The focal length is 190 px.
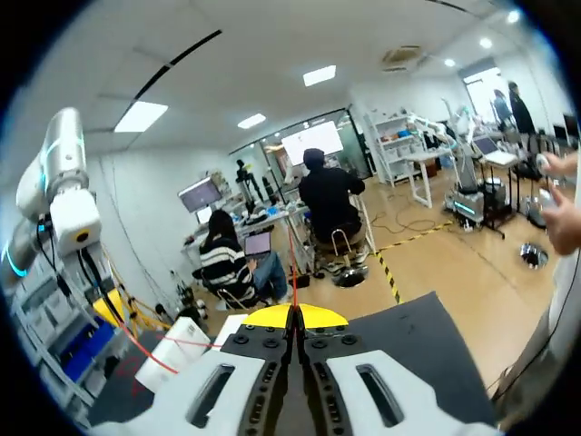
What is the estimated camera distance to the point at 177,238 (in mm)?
2935

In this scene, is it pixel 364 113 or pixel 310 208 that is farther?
pixel 364 113

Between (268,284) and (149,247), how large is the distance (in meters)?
2.07

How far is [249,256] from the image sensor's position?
172.3 cm

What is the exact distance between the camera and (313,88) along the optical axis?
131.57 inches

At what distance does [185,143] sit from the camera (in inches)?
141.80

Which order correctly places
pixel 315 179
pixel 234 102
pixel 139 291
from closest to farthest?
pixel 315 179
pixel 139 291
pixel 234 102

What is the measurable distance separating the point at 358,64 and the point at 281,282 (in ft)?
12.34

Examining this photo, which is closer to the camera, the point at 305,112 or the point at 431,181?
the point at 431,181

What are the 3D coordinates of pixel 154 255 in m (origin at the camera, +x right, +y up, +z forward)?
(-2.162, -0.512, 2.333)

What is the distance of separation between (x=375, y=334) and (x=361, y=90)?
4755 millimetres

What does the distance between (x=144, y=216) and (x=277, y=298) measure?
7.950 feet

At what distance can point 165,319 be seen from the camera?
1.61 meters

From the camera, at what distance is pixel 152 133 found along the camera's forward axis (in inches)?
90.22

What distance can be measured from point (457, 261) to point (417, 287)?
501 mm

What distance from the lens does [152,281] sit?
213.1 cm

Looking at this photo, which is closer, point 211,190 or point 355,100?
point 211,190

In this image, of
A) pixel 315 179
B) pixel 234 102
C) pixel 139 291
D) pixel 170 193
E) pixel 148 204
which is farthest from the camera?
pixel 170 193

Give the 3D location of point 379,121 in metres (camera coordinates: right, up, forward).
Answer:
(1.908, 2.282, 3.587)

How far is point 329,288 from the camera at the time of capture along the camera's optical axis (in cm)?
173.4

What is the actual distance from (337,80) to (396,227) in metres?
3.17

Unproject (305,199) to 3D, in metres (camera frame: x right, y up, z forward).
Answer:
(0.082, 0.188, 1.558)

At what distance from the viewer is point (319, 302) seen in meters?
1.60
